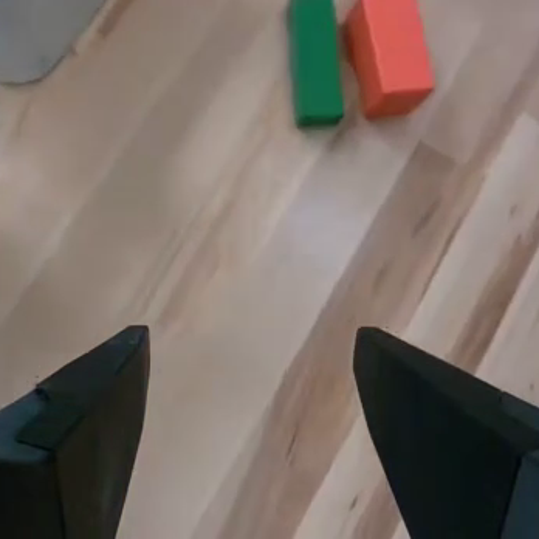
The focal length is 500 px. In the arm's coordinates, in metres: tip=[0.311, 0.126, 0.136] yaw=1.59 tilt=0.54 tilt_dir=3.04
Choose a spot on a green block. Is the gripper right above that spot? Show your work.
Green block: pixel (313, 27)
Where the gripper would land: (217, 356)
Error right in the image ≈ 0.052 m
Error up in the image ≈ 0.177 m
Image right, in the arm's axes = (cos(yaw), sin(yaw)) = (cos(1.59), sin(1.59)) = (-0.019, 1.000)
Image up, in the arm's axes = (-sin(yaw), cos(yaw)) = (-1.000, -0.019)
Move = error right * image right + error up * image up = 0.052 * (-0.019, 1.000) + 0.177 * (-1.000, -0.019) = (-0.178, 0.049) m
Target = tip + move = (0.311, 0.126) + (-0.178, 0.049) = (0.133, 0.175) m
Distance to move = sqrt((-0.178)^2 + 0.049^2) = 0.185 m
Lined up (within 0.02 m)? 0.185 >= 0.02, so no
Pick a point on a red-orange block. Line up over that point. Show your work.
Red-orange block: pixel (383, 30)
Where the gripper would land: (217, 356)
Error right in the image ≈ 0.085 m
Error up in the image ≈ 0.165 m
Image right, in the arm's axes = (cos(yaw), sin(yaw)) = (cos(1.59), sin(1.59)) = (-0.019, 1.000)
Image up, in the arm's axes = (-sin(yaw), cos(yaw)) = (-1.000, -0.019)
Move = error right * image right + error up * image up = 0.085 * (-0.019, 1.000) + 0.165 * (-1.000, -0.019) = (-0.167, 0.082) m
Target = tip + move = (0.311, 0.126) + (-0.167, 0.082) = (0.144, 0.208) m
Distance to move = sqrt((-0.167)^2 + 0.082^2) = 0.186 m
Lined up to begin with (within 0.02 m)? 0.186 >= 0.02, so no
